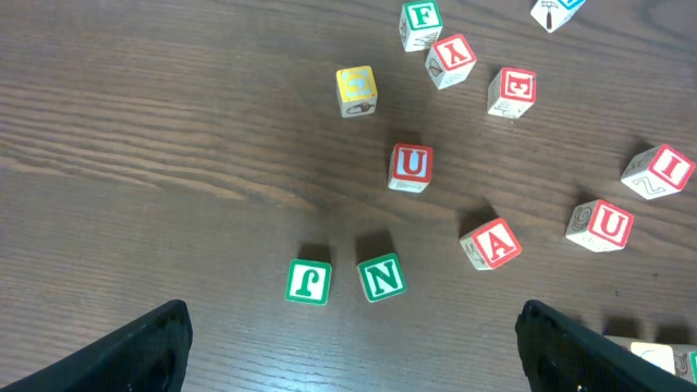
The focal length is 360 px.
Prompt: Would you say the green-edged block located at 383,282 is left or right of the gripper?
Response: Right.

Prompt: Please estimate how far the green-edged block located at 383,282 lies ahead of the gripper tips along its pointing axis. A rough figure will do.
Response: 13 cm.

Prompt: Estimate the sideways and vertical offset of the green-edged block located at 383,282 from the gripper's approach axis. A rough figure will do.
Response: 2 cm to the right and 10 cm down.

